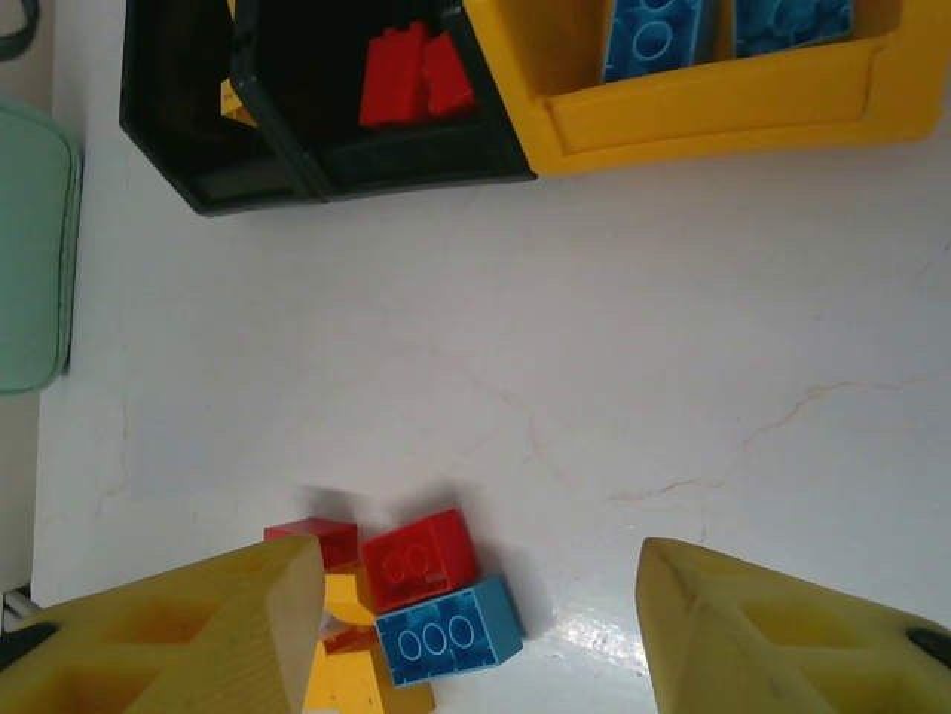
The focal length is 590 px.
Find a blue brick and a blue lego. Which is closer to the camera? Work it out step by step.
Blue brick: pixel (767, 26), depth ≈ 18.8 cm
Blue lego: pixel (467, 631), depth ≈ 24.2 cm
Depths: 18.8 < 24.2
Answer: blue brick
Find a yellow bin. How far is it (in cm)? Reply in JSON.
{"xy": [867, 89], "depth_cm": 14.9}
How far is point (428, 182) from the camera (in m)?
0.248
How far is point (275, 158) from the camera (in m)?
0.287
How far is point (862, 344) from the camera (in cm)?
18.0
